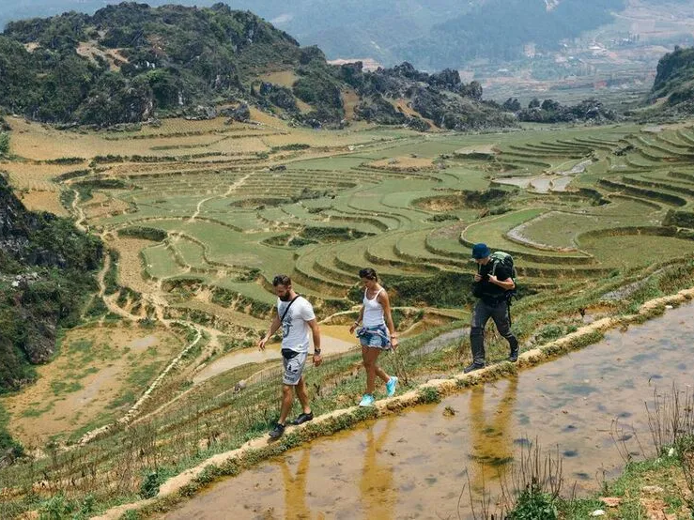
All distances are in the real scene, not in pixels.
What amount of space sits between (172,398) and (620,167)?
42580 mm

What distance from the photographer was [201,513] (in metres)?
8.44

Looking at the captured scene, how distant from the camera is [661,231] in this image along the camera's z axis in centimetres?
3209

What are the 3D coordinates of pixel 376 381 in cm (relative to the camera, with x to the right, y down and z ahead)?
(54, 227, 1318)

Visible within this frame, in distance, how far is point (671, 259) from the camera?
23.8m

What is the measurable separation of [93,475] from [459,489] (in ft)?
17.8

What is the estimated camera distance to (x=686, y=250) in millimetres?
28217

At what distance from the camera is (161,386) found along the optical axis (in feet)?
82.7

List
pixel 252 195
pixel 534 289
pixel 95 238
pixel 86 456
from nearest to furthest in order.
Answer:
pixel 86 456 < pixel 534 289 < pixel 95 238 < pixel 252 195

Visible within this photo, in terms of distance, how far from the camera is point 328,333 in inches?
1144

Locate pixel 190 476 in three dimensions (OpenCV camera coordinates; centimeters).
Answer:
(-204, 282, 919)

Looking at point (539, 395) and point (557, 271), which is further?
point (557, 271)

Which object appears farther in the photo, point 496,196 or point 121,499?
point 496,196

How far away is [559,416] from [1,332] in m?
24.4

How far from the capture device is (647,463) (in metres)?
8.23

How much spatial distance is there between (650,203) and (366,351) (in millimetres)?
32871

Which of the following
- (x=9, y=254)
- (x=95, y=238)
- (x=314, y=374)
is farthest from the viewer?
(x=95, y=238)

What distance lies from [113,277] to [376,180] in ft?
112

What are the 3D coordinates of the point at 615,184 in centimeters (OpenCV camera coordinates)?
(1714, -483, 4532)

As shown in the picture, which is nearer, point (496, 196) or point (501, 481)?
point (501, 481)

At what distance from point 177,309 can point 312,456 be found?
84.0 ft

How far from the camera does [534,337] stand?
14.3m

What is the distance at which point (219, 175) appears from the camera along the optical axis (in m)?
74.2
